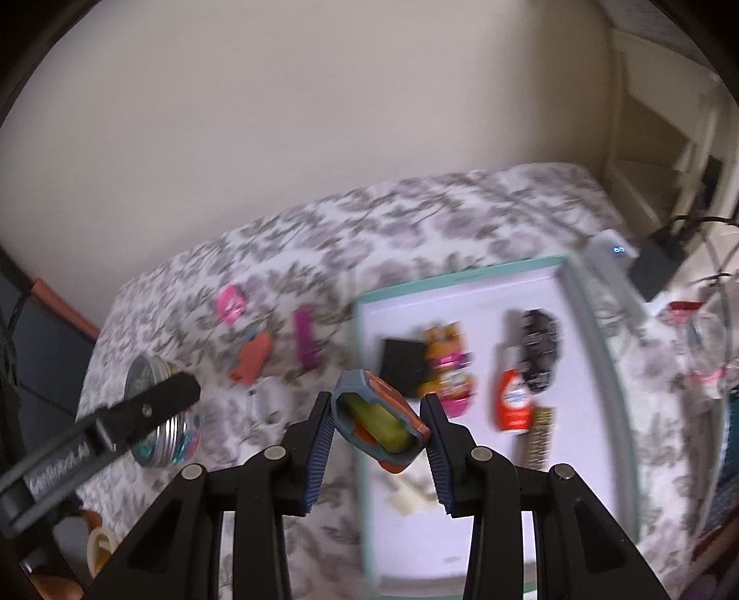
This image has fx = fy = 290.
depth from camera for point (402, 279)
Measure in centimetres. Number only.
=> 32.4
From where this photo was taken, how far away is point (536, 373)? Measure in centimetres. Number only.
=> 20.2
Estimate how far from the lens point (424, 272) is. Measure in centimetres. Number only.
=> 32.0
Point (445, 105) is how far from the camera? Measure in centimetres. Number only.
=> 32.3
How far is point (552, 393) from me, looking through this camera? Measure in centimetres. Number only.
=> 21.3
Please tell me the depth of point (567, 404) as seen from the camera. Measure in centimetres. Number only.
=> 20.4
Is distance camera to point (583, 179) smaller than 20 centimetres? Write 1 for yes and 0 for no.
=> 0
How far is point (402, 279) to point (424, 272)? Measure in centimetres. Number only.
=> 2.7
